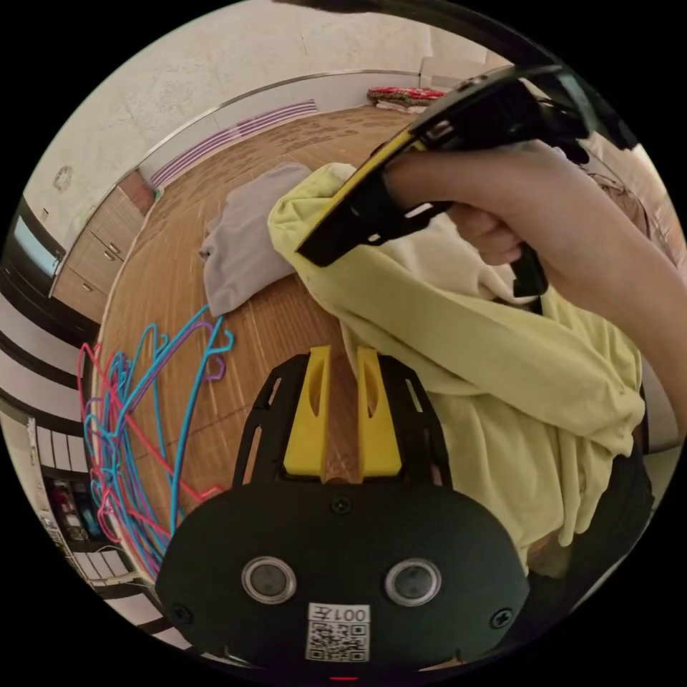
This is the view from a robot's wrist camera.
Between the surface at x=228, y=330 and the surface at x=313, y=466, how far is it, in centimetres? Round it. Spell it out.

Twenty-three centimetres.

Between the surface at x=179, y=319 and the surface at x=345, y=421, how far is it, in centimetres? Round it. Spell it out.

Thirty-one centimetres.

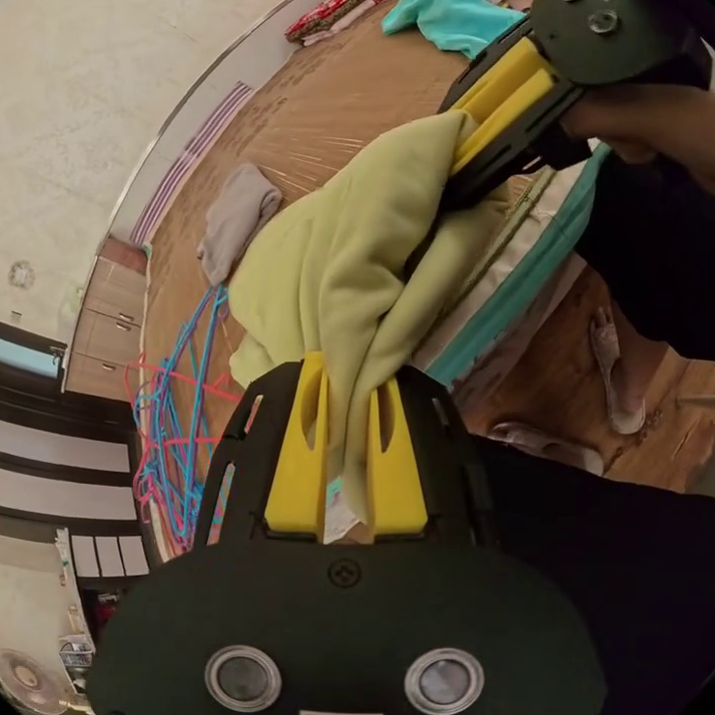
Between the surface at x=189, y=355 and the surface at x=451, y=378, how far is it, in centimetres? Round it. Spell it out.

Fifty-three centimetres.

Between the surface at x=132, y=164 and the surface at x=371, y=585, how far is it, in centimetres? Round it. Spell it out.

Two hundred nineteen centimetres.

